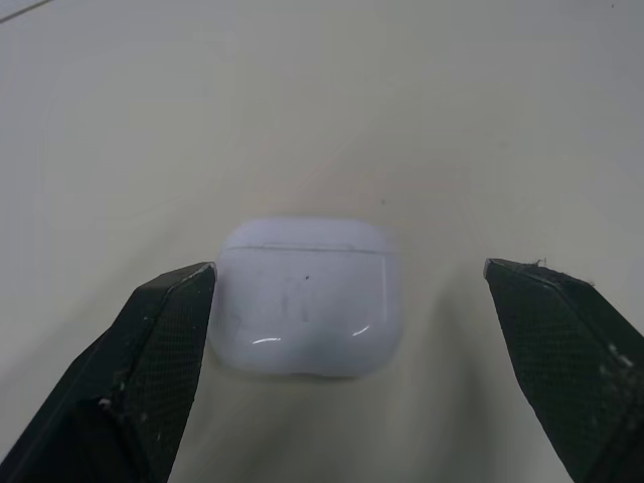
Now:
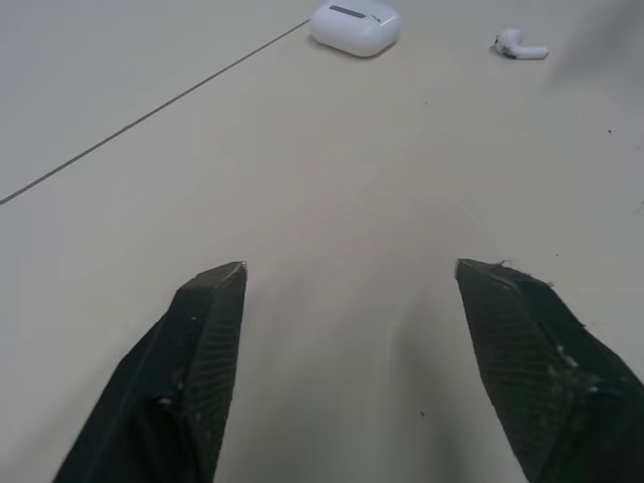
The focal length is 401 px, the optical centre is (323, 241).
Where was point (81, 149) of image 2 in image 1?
out of view
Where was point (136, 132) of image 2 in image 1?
out of view
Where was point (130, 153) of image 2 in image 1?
out of view
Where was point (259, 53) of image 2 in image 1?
out of view
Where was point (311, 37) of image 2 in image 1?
out of view
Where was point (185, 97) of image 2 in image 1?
out of view
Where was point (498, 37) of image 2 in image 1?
out of view
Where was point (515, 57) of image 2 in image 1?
out of view
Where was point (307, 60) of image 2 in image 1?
out of view
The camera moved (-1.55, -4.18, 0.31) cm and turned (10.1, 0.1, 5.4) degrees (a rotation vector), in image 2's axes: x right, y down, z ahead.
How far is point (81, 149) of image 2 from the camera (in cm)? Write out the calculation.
In image 1: out of view, so can't triangulate
Depth: about 19.2 cm
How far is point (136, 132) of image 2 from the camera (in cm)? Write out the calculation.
In image 1: out of view, so can't triangulate
Depth: about 20.0 cm
